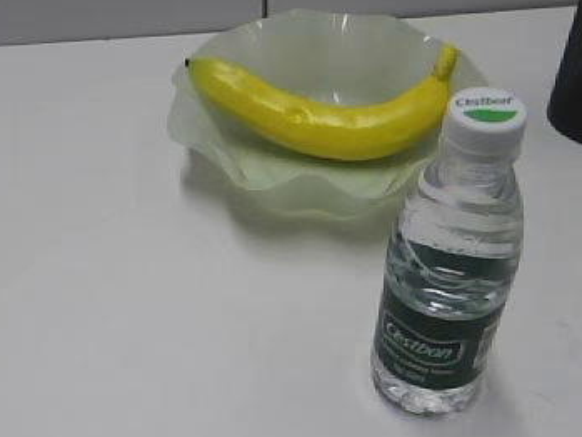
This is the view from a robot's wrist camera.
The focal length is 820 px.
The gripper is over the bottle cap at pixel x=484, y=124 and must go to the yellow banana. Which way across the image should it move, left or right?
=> Left
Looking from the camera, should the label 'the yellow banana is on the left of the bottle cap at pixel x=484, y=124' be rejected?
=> No
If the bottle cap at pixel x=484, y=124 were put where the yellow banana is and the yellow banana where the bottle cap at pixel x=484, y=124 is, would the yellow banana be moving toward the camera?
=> Yes
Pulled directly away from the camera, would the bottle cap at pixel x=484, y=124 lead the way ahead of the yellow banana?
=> No
